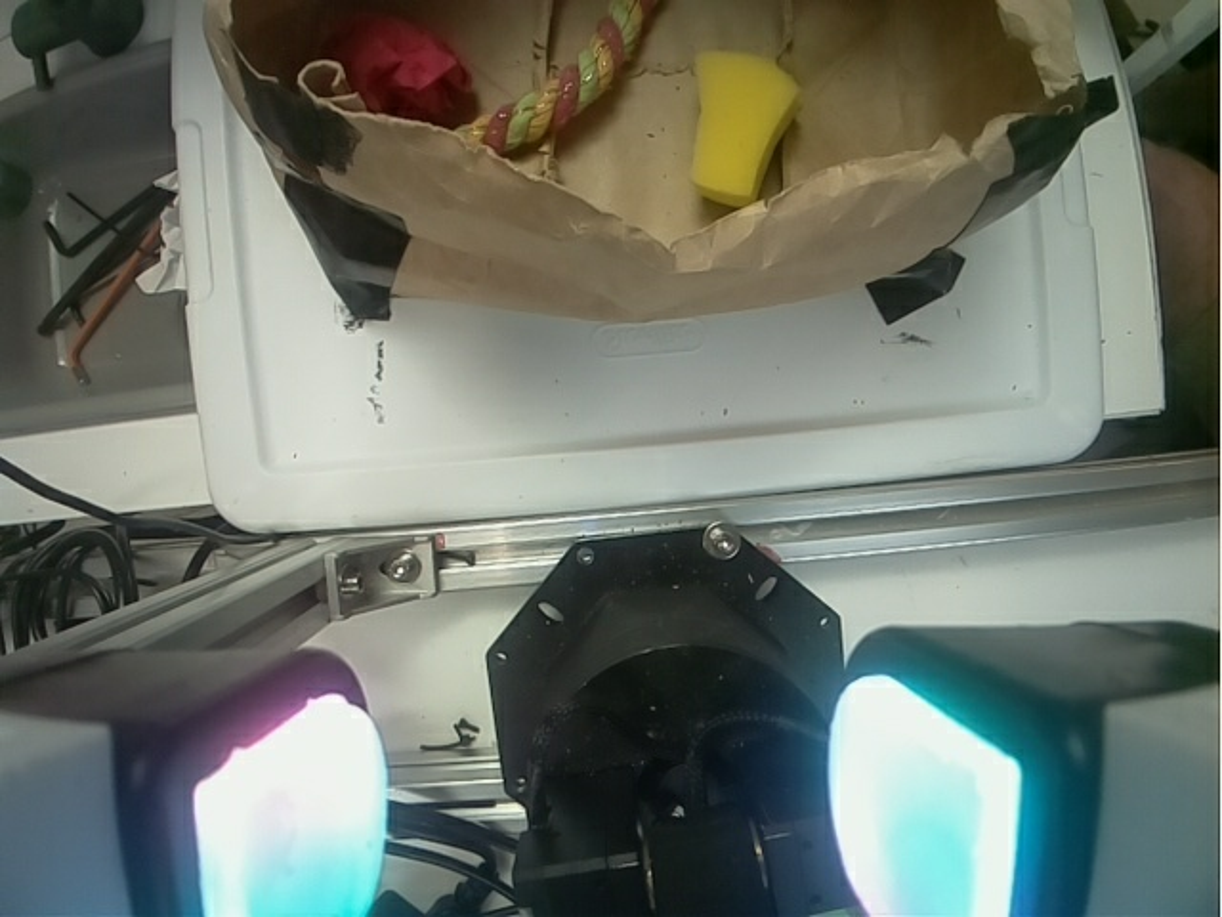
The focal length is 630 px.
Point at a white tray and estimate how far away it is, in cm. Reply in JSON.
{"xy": [451, 411], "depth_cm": 30.5}
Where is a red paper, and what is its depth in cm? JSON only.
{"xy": [405, 71], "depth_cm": 23.5}
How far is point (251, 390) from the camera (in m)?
0.308
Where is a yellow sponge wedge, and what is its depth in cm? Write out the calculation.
Location: (749, 96)
Opposite edges: (699, 128), (785, 131)
Size in pixels = √((785 - 699)² + (131 - 128)²) = 86 px
Physical size ≈ 3.5 cm
Depth = focal length · physical size / size in pixels = 630 · 3.5 / 86 = 25.6 cm
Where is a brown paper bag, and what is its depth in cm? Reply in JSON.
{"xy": [944, 106], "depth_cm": 26.4}
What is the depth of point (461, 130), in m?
0.266
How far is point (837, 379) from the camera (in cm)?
29.2
